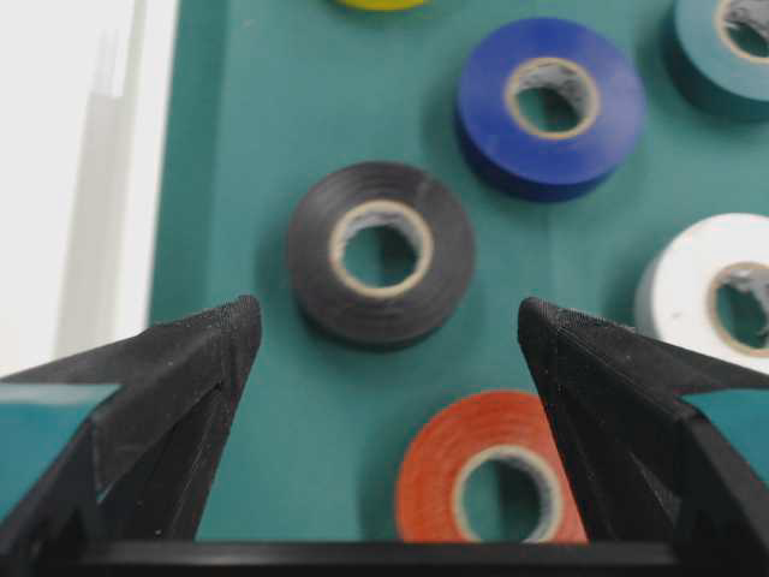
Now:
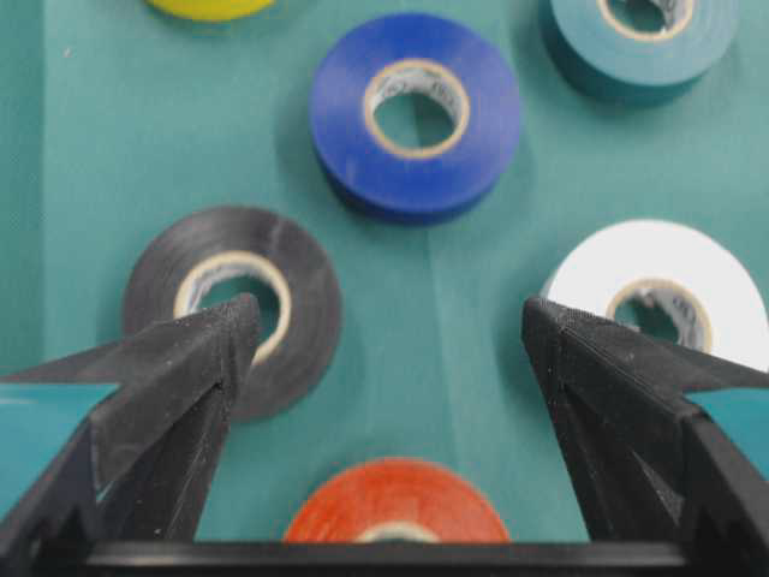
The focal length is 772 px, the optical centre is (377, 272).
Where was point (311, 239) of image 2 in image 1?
[453, 197]
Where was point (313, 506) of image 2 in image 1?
[437, 421]
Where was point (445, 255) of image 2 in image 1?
[562, 228]
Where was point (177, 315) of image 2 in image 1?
[333, 248]
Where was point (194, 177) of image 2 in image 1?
[349, 139]
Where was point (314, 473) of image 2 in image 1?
[433, 400]
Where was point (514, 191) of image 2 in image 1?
[628, 181]
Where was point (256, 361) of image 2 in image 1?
[396, 295]
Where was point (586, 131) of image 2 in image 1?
[696, 137]
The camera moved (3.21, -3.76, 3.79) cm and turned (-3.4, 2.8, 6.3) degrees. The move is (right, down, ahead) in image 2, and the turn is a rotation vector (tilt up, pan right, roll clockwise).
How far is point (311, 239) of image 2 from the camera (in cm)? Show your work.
Same point in image 1: (453, 197)
Lens distortion: small
Without the rotation = (453, 197) rotated by (3.4, -2.8, -6.3) degrees = (404, 145)
Disparity in y = 145 - 239 = -94 px
Pixels from centre = 145 - 272 = -127 px
Depth = (focal length × move down - pixels from centre × move ahead) / disparity = (772 × (-3.76) - (-127) × 3.79) / (-94) = (-2902.72 - (-481.33)) / (-94) = -2421.39 / (-94) = 25.8 cm
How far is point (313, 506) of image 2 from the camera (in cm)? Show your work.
Same point in image 1: (437, 421)
Lens distortion: small
Without the rotation = (437, 421) rotated by (3.4, -2.8, -6.3) degrees = (412, 368)
Disparity in y = 368 - 506 = -138 px
Pixels from centre = 368 - 272 = 96 px
Depth = (focal length × move down - pixels from centre × move ahead) / disparity = (772 × (-3.76) - 96 × 3.79) / (-138) = (-2902.72 - 363.84) / (-138) = -3266.56 / (-138) = 23.7 cm
